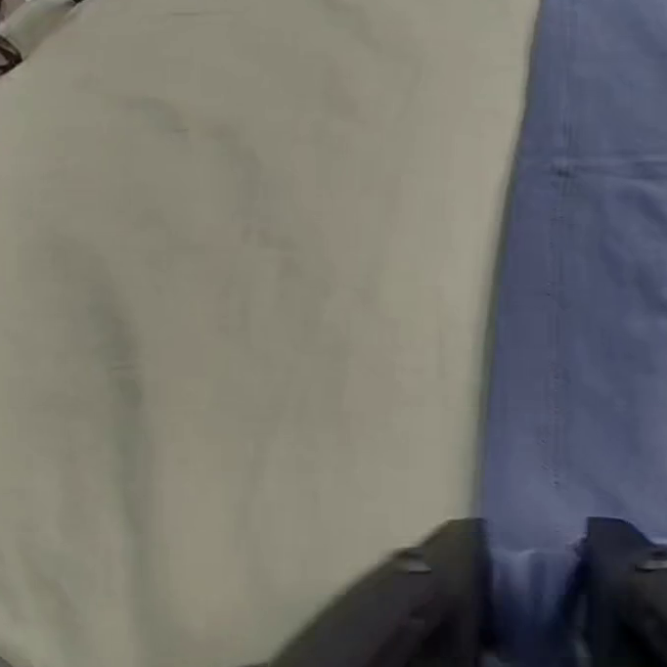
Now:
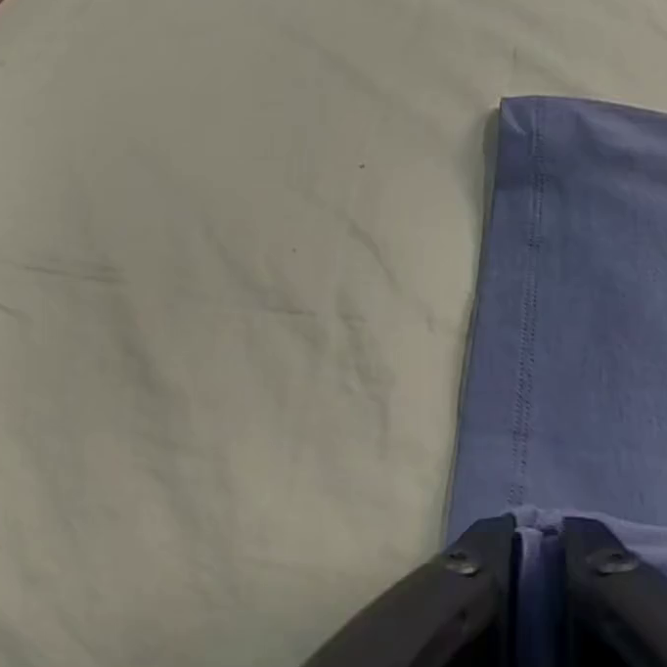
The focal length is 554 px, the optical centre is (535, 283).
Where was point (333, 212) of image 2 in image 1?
out of view
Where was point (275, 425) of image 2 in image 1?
[457, 15]
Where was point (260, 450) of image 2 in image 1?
[449, 22]
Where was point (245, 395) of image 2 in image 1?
[436, 8]
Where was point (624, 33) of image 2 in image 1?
out of view
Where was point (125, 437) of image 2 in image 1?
[351, 31]
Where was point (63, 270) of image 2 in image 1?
out of view
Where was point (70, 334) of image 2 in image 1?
[296, 10]
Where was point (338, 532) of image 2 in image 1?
[500, 40]
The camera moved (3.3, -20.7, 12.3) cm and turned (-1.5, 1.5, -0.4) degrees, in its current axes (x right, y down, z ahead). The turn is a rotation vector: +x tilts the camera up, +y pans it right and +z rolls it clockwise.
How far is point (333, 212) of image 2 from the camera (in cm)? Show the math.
Match in image 1: out of view, so can't triangulate
Estimated depth ≈ 21.4 cm
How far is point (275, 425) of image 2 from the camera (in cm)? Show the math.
Match in image 1: (457, 15)
Lens distortion: too large to triangulate
Estimated depth ≈ 16.3 cm
